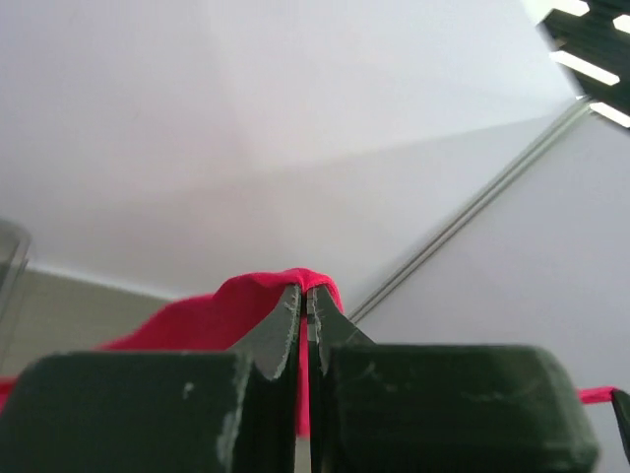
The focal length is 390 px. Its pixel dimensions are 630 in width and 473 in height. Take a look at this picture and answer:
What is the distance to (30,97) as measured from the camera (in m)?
0.560

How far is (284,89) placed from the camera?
663 millimetres

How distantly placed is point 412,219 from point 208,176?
20.95 inches

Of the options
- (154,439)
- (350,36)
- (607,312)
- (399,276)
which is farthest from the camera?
(399,276)

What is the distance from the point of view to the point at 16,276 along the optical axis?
2.250 feet

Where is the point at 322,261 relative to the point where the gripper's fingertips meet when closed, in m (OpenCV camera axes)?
(0.020, 0.041, 0.861)

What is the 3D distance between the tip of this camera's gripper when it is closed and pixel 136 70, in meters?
0.573

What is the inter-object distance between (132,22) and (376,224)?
657 mm

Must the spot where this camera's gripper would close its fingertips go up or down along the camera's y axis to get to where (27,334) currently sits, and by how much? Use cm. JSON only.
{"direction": "down", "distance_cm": 14.0}

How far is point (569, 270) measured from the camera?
826 mm

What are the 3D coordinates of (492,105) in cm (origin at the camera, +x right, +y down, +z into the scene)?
(37.9, -28.4, 82.1)

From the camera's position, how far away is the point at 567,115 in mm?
906

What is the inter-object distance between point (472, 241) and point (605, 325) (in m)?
0.353

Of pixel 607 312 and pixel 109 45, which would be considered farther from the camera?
pixel 607 312

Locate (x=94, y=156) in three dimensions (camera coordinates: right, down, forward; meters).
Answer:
(-0.373, -0.139, 0.647)

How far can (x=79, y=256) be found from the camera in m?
0.773

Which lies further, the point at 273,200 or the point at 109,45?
the point at 273,200

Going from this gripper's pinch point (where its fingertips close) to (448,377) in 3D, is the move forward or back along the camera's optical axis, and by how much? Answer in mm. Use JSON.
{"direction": "back", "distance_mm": 117}

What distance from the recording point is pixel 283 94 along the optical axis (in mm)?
668

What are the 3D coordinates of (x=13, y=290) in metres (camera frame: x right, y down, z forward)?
(-0.528, 0.090, 0.667)

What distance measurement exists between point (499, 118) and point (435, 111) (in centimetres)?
17.7

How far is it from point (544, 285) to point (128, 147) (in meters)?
0.890

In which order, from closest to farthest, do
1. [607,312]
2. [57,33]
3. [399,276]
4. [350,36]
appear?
[57,33], [350,36], [607,312], [399,276]

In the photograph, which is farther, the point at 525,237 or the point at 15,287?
the point at 525,237

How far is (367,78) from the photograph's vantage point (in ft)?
2.267

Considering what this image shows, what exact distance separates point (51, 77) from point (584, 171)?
1045 mm

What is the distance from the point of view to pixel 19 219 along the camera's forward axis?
26.87 inches
